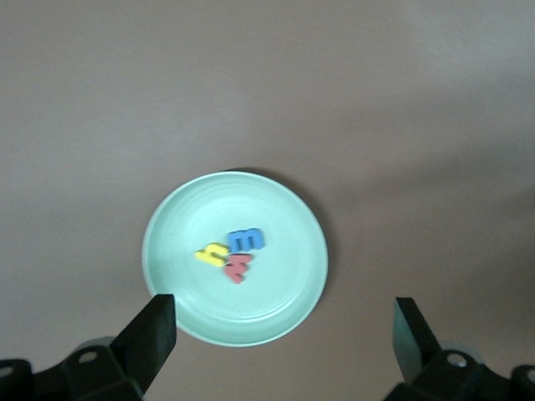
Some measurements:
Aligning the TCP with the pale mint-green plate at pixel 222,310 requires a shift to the left.
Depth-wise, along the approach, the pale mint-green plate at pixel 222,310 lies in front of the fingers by 26 cm.
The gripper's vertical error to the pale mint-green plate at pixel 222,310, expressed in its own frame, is 12 cm down.
